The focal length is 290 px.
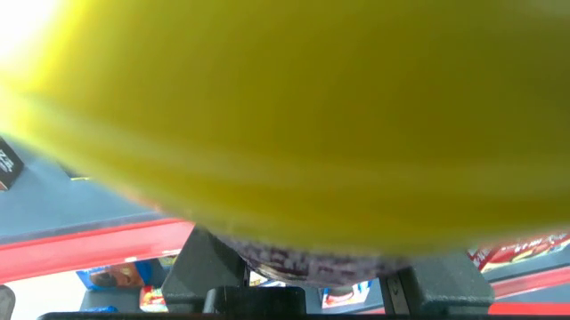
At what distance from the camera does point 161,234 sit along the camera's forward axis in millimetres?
292

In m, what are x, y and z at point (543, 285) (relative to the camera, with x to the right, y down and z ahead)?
(0.633, 0.301, 0.706)

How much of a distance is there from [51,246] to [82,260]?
3.0 centimetres

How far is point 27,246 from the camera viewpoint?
10.68 inches

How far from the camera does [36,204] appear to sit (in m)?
0.299

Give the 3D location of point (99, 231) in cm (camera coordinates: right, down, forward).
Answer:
(-17.9, 6.6, 27.9)

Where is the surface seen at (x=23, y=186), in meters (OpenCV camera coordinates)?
(-0.288, 0.026, 0.318)

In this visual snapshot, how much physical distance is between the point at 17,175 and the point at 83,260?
139mm

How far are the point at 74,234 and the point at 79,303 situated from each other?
16.90 inches

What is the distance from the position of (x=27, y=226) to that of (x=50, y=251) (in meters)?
0.033

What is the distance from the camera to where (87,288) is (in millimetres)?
591

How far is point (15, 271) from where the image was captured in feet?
0.910

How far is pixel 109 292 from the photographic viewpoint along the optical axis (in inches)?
23.28

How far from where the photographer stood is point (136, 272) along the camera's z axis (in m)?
0.574

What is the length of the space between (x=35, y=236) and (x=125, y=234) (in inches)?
3.20

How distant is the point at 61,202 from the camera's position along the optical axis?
11.87 inches

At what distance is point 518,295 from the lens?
2.292ft
